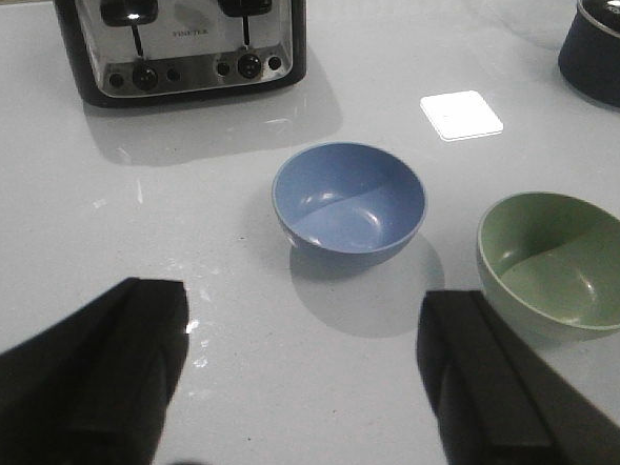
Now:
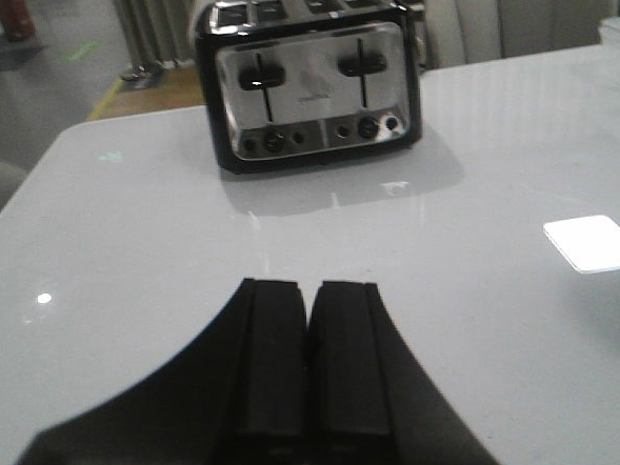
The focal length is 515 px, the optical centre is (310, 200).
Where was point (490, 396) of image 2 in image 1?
[342, 373]
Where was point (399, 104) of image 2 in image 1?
[283, 44]
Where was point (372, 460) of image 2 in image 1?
on the gripper
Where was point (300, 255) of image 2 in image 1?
[176, 218]
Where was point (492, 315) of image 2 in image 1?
[352, 289]
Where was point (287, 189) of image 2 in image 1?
[163, 131]
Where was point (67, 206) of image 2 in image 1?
out of view
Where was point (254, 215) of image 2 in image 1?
[123, 163]
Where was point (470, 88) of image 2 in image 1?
[358, 7]
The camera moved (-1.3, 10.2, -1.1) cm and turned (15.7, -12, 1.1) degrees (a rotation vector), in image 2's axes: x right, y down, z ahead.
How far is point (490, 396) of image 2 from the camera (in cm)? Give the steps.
Same point in image 1: (342, 373)
Lens distortion: small
Corrected for the turn = (342, 373) rotated by (-15.7, 12, -1.1) degrees = (473, 561)
Shift in y = 561 - 396 = 165 px
Pixels from centre = 561 - 200 = 361 px
Depth = (focal length * move down - pixels from centre * move ahead) / shift = (515 * 10.2 - 361 * (-1.1)) / 165 = (5253 - (-397.1)) / 165 = 5650.1 / 165 = 34.2 cm
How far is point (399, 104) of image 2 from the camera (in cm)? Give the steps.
Same point in image 1: (283, 44)
Lens distortion: small
Corrected for the turn = (283, 44) rotated by (-15.7, 12, -1.1) degrees = (389, 189)
Shift in y = 189 - 104 = 85 px
Pixels from centre = 189 - 200 = -11 px
Depth = (focal length * move down - pixels from centre * move ahead) / shift = (515 * 10.2 - (-11) * (-1.1)) / 85 = (5253 - 12.1) / 85 = 5240.9 / 85 = 61.7 cm
